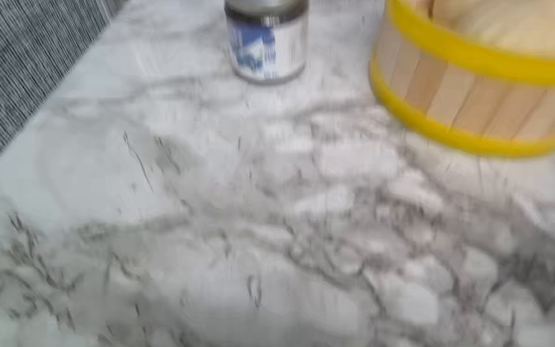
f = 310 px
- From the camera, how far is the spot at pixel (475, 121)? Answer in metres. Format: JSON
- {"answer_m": 0.199}
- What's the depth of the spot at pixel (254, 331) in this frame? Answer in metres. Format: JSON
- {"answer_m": 0.145}
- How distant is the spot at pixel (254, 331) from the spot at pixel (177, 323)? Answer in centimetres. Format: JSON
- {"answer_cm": 3.9}
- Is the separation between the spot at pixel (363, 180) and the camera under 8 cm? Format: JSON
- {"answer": false}
